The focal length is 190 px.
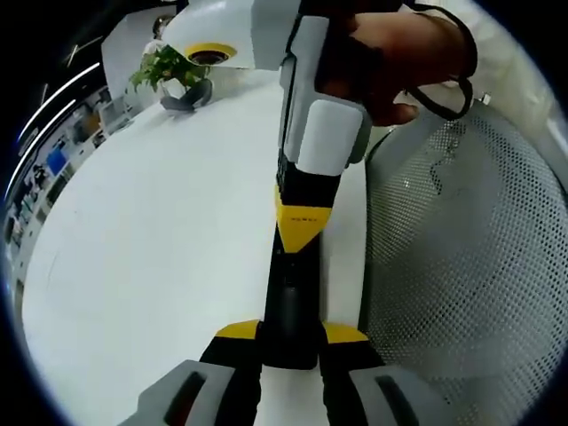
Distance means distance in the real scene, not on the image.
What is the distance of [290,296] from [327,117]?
0.12m

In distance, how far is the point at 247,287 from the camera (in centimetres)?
14.2

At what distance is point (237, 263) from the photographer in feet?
0.51

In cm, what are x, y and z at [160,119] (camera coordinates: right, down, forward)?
(-44.7, -36.4, 43.3)

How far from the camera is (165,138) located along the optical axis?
12.67 inches

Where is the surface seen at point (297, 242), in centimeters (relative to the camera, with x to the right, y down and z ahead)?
(0.3, 0.9, 11.6)

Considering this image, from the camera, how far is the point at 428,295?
10.1 centimetres

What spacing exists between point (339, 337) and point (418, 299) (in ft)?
0.24

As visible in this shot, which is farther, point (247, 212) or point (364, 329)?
point (247, 212)

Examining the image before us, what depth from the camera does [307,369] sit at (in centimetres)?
10.0

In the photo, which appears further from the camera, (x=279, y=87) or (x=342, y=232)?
(x=279, y=87)

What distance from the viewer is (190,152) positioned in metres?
0.27

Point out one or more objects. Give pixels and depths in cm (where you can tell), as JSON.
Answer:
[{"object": "white table", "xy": [142, 248], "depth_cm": 16.0}, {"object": "black remote", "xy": [288, 311], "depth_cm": 12.3}, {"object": "potted plant", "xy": [169, 71]}]

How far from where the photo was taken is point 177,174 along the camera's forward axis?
0.23 m

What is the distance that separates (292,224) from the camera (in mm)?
103

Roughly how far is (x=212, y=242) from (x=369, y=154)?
9.06 inches

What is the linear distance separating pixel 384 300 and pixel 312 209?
0.335 feet

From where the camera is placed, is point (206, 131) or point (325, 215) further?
point (206, 131)
